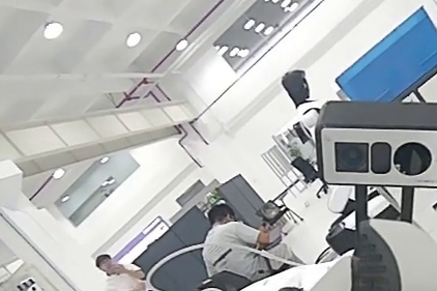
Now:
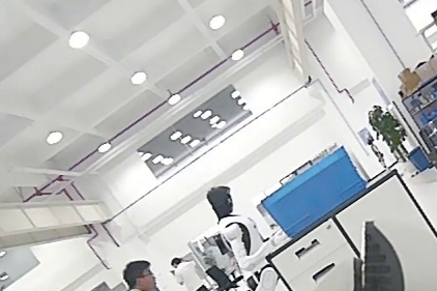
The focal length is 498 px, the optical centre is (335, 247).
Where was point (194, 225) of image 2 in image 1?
[276, 116]
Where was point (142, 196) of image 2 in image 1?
[224, 91]
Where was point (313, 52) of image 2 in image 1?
out of view
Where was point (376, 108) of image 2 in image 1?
out of view
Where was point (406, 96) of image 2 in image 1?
out of view
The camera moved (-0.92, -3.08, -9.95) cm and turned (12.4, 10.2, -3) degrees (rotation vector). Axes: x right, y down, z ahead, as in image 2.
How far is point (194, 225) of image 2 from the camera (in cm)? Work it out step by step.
In image 1: (276, 116)
Lens distortion: small
With the camera's turn undone = (276, 116) rotated by (-12.4, -10.2, 3) degrees = (191, 219)
Shift in y = 219 − 225 = -6 px, too small to triangulate
Depth ≈ 605.9 cm
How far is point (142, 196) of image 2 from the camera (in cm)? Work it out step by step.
In image 1: (224, 91)
Lens distortion: small
With the camera's turn undone = (224, 91) rotated by (-12.4, -10.2, 3) degrees = (139, 191)
Shift in y = 191 − 196 = -5 px, too small to triangulate
Depth ≈ 610.2 cm
